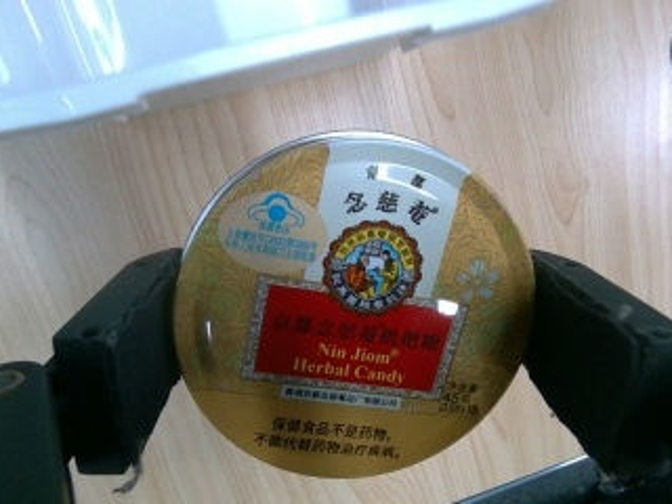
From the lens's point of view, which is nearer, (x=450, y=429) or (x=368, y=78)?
(x=450, y=429)

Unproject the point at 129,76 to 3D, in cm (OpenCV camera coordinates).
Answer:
(-4.5, -3.8, 9.7)

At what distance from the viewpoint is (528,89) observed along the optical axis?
25.6 centimetres

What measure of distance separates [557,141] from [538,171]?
1.9cm

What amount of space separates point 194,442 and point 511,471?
21.2cm

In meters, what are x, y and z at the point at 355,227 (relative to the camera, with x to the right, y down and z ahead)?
(0.003, -0.004, 0.071)

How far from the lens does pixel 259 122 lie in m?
0.228

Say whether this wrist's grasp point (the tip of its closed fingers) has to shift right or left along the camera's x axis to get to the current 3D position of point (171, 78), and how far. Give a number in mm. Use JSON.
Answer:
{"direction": "left", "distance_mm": 39}

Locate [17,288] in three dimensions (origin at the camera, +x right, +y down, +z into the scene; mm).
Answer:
(-160, 18, 220)

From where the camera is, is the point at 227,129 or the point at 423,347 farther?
the point at 227,129

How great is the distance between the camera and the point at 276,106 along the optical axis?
228 mm

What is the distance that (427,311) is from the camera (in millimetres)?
76

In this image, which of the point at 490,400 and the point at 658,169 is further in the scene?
the point at 658,169

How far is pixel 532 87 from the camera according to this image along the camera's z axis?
256 millimetres

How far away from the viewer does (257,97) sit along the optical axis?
22.5 cm

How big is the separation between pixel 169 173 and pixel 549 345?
19.5 cm

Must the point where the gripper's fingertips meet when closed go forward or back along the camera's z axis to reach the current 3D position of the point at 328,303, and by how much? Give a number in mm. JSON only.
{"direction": "back", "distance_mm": 39}

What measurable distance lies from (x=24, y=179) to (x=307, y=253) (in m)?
0.204

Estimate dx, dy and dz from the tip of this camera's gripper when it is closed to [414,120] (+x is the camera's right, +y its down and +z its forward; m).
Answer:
(0.039, -0.076, 0.133)

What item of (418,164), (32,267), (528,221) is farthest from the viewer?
(528,221)

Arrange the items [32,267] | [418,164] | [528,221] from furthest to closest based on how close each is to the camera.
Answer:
[528,221] > [32,267] > [418,164]

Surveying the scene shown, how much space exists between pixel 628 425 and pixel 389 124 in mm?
200

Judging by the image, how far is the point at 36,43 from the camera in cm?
19.7

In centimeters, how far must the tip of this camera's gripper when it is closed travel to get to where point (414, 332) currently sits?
3.8

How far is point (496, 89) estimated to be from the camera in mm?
252

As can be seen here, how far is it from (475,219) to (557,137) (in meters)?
0.227

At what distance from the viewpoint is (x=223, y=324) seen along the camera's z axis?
7.3cm
